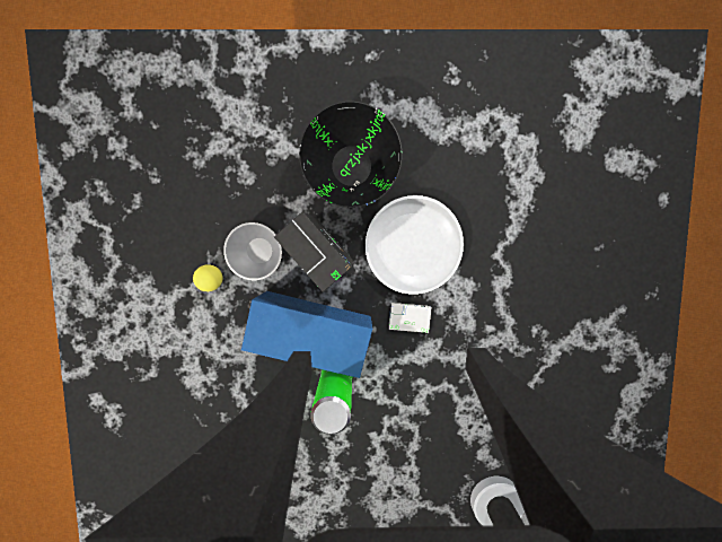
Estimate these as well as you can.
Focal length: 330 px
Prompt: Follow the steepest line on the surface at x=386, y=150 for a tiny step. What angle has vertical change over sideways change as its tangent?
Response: 57°

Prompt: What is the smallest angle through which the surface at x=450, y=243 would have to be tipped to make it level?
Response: 31°

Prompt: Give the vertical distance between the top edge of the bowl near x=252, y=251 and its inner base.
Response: 1.4 inches

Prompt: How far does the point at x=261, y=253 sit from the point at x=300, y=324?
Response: 5.7 inches

